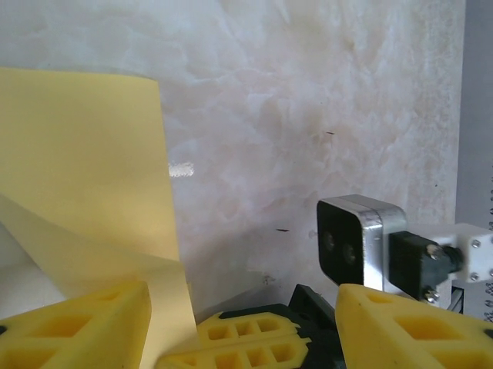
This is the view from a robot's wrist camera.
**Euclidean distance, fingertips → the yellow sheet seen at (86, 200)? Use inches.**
2.7 in

